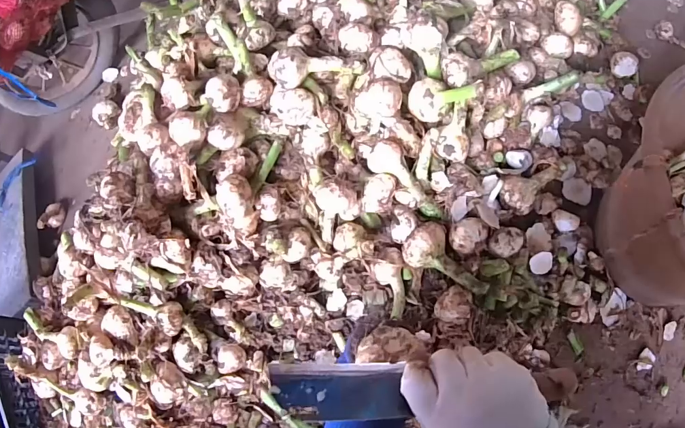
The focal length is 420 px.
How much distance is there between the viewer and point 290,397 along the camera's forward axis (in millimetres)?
282

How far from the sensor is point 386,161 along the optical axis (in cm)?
56.9

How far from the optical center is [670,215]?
0.281m

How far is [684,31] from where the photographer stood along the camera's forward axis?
0.642m

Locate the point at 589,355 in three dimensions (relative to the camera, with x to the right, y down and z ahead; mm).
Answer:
(359, 204, 512)

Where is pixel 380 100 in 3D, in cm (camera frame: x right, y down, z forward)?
(4.5, -14.6, 52.5)

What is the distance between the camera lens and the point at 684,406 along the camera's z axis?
433 mm

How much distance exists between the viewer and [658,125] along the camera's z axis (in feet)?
0.997

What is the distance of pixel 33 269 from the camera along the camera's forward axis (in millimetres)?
675

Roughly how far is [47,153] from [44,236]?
246mm

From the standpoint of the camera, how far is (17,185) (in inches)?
29.17

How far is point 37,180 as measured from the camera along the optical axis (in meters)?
0.843

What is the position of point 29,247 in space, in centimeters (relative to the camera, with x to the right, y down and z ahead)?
(-65.5, 4.9, 68.7)
